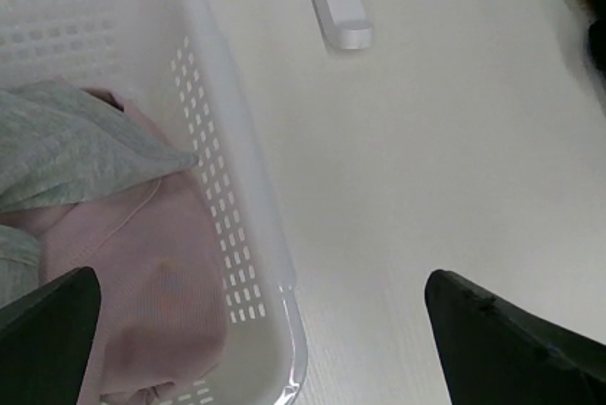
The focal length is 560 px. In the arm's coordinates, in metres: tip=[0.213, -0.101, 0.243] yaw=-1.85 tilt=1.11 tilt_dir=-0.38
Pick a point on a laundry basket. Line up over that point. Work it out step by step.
Laundry basket: at (117, 16)
Going straight down, the gripper lands at: (213, 309)
Gap right in the image ≈ -0.061 m
Gap up in the image ≈ 0.170 m
Image right, in the arm's axes = (cos(yaw), sin(yaw)) = (cos(-1.85), sin(-1.85)) = (-0.276, -0.961)
Image up, in the arm's axes = (-sin(yaw), cos(yaw)) = (0.961, -0.276)
Move = gap right × image right + gap up × image up = -0.061 × (-0.276, -0.961) + 0.170 × (0.961, -0.276) = (0.180, 0.012) m
Goal = tip + move = (0.213, -0.101) + (0.180, 0.012) = (0.393, -0.089) m
Length of the move = √(0.180² + 0.012²) = 0.180 m
Lined up already (within 0.02 m)? 0.180 ≥ 0.02, so no
